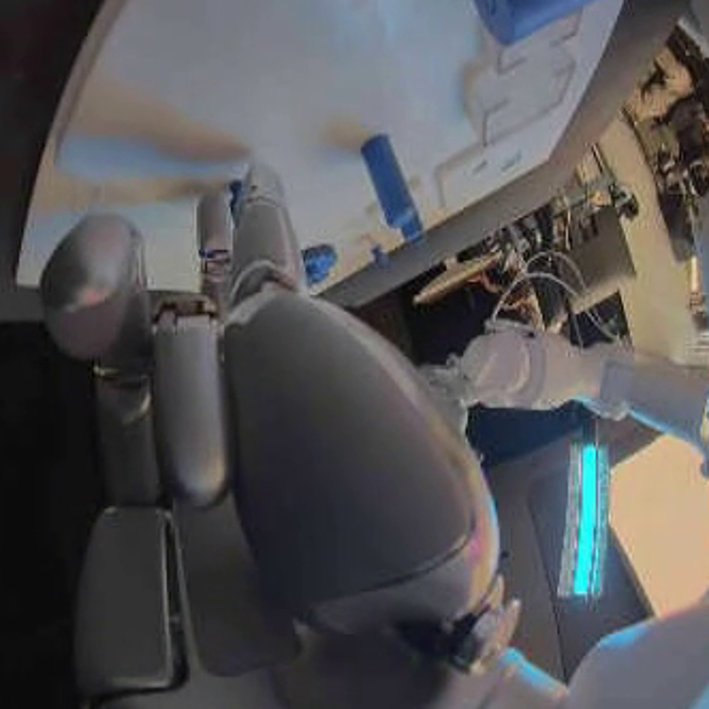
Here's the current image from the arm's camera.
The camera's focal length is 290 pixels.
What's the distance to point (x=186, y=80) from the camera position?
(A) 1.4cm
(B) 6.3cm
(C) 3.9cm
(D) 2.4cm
B
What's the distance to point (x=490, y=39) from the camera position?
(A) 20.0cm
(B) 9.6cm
B
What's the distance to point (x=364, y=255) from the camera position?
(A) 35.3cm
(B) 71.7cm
A
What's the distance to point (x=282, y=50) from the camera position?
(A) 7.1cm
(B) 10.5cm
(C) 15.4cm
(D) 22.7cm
A
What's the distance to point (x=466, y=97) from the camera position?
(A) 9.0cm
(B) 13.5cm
B
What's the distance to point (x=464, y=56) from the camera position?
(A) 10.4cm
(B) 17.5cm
A
